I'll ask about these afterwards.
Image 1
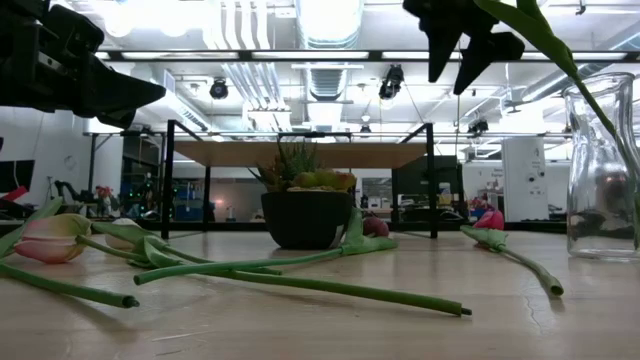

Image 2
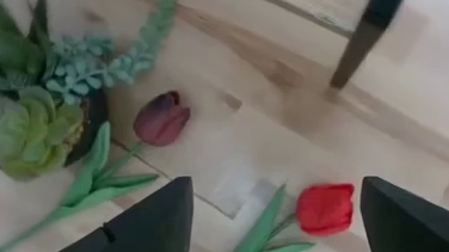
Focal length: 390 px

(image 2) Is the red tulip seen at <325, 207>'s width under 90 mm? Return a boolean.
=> true
